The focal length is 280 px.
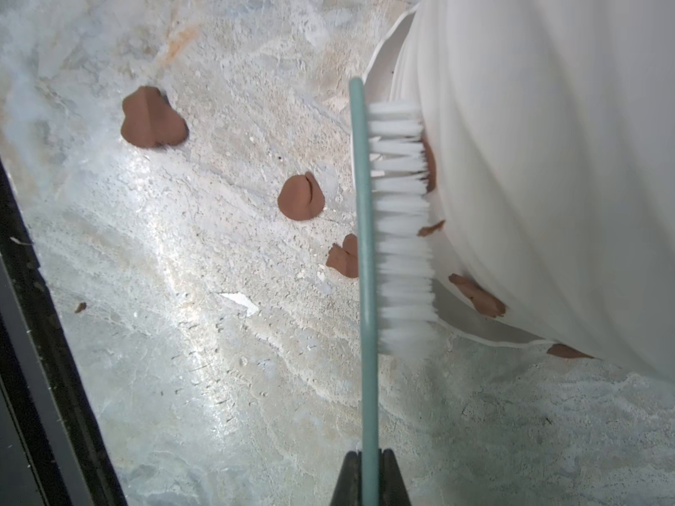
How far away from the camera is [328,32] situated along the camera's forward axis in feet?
0.51

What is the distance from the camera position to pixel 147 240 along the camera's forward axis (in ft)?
0.52

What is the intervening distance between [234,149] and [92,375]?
0.14 meters

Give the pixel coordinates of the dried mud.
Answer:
(478, 299)

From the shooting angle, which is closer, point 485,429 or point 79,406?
point 79,406

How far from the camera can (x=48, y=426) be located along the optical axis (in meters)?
0.16

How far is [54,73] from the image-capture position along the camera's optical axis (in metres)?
0.15

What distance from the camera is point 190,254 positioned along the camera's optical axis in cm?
16.1

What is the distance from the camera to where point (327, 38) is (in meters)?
0.16

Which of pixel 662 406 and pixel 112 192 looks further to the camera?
pixel 662 406

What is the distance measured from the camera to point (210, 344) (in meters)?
0.17

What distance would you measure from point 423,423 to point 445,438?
0.02 m

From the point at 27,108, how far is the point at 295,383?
0.608ft

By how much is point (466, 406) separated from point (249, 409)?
145 millimetres

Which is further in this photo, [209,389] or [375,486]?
[209,389]

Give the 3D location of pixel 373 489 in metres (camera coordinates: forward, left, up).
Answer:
(0.069, -0.009, -0.054)

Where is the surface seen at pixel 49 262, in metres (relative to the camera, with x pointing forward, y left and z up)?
(0.155, 0.143, -0.005)

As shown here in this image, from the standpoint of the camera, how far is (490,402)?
196mm
